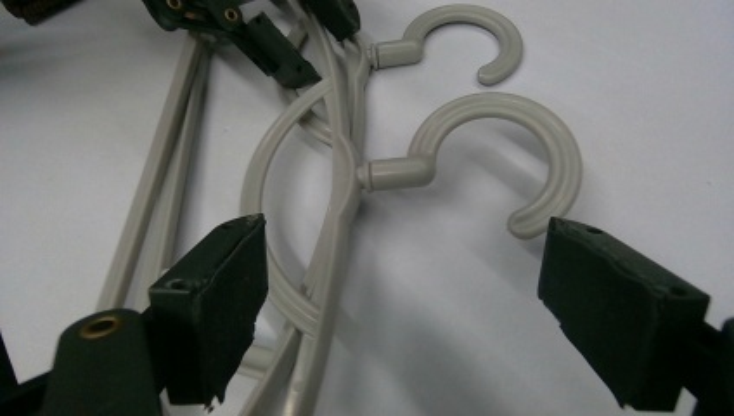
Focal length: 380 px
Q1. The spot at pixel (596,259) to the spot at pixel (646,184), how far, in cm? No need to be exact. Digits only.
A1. 11

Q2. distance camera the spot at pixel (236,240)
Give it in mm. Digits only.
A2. 83

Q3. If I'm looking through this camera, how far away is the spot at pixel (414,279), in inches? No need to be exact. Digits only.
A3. 6

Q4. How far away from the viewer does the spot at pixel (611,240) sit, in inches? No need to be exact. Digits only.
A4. 3

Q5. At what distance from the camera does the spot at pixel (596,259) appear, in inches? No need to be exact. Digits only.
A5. 3

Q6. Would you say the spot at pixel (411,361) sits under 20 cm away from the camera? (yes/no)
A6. yes

